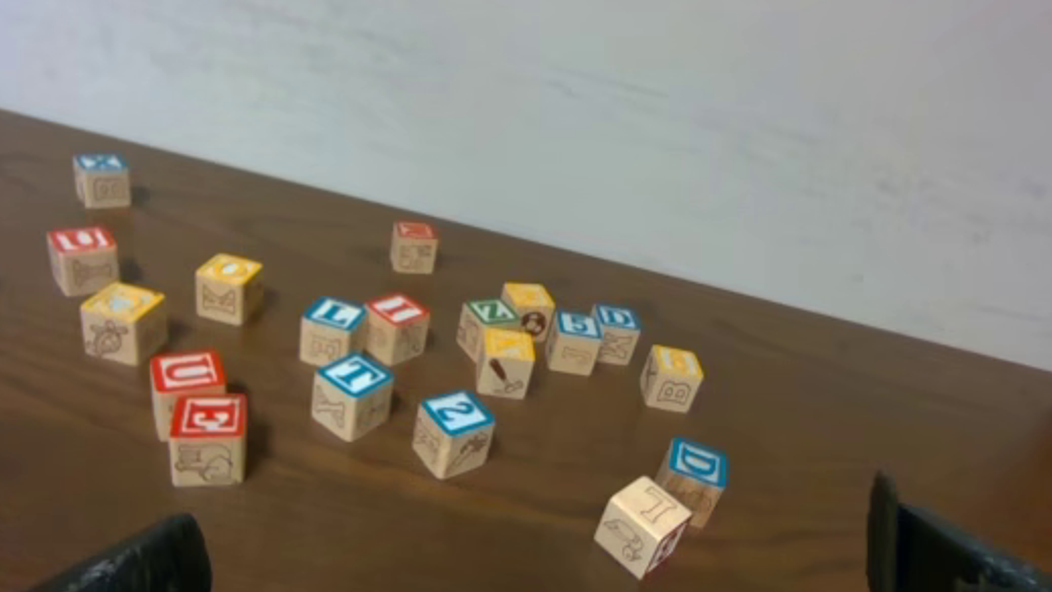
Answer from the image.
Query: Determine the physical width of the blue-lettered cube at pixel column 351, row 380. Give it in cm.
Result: Approx. 3.8 cm.
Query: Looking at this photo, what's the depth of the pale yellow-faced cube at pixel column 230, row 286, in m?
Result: Approx. 0.392 m.
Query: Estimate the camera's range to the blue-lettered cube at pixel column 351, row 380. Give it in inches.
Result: Approx. 13.3 in.
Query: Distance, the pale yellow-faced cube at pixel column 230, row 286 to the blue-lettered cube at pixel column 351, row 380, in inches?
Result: Approx. 4.5 in.
